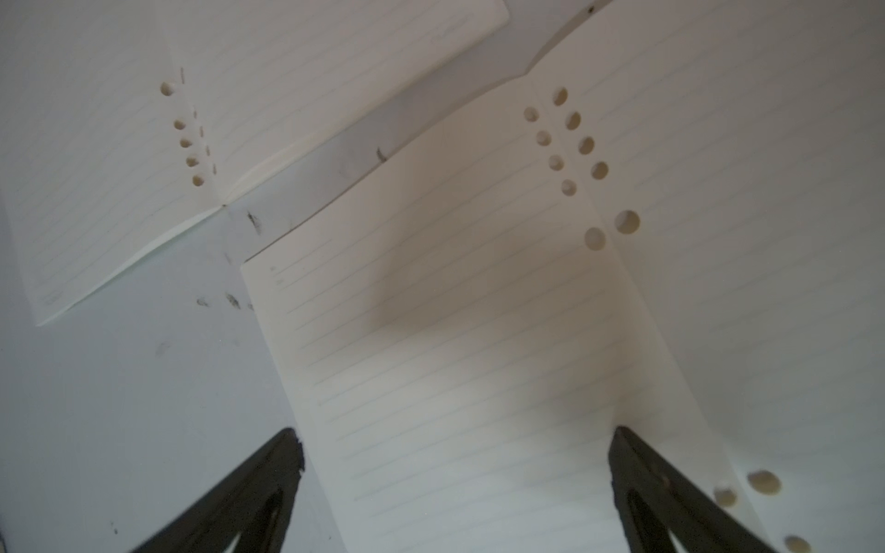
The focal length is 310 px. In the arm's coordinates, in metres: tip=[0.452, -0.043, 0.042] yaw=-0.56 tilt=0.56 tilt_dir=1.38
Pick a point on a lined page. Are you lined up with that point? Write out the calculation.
Lined page: at (726, 98)
Spot straight below the gripper: (462, 412)
Gap right in the picture ≈ 0.091 m
Gap up in the picture ≈ 0.108 m
Picture right, in the arm's axes = (cos(yaw), sin(yaw)) = (cos(-0.56), sin(-0.56)) = (0.847, -0.531)
Picture up, in the arm's axes = (-sin(yaw), cos(yaw)) = (0.531, 0.847)
Move = gap right · picture right + gap up · picture up = 0.091 · (0.847, -0.531) + 0.108 · (0.531, 0.847) = (0.134, 0.043) m
Goal = tip + move = (0.452, -0.043) + (0.134, 0.043) = (0.586, 0.000) m
Length of the move = √(0.134² + 0.043²) = 0.141 m
Lined up (within 0.02 m)? 0.141 ≥ 0.02, so no
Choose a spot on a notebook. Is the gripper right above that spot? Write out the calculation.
Notebook: at (164, 100)
Spot straight below the gripper: (462, 412)
Gap right in the picture ≈ -0.153 m
Gap up in the picture ≈ 0.135 m
Picture right, in the arm's axes = (cos(yaw), sin(yaw)) = (cos(-0.56), sin(-0.56)) = (0.847, -0.531)
Picture up, in the arm's axes = (-sin(yaw), cos(yaw)) = (0.531, 0.847)
Move = gap right · picture right + gap up · picture up = -0.153 · (0.847, -0.531) + 0.135 · (0.531, 0.847) = (-0.058, 0.196) m
Goal = tip + move = (0.452, -0.043) + (-0.058, 0.196) = (0.394, 0.153) m
Length of the move = √((-0.058)² + 0.196²) = 0.204 m
Lined up (within 0.02 m)? 0.204 ≥ 0.02, so no
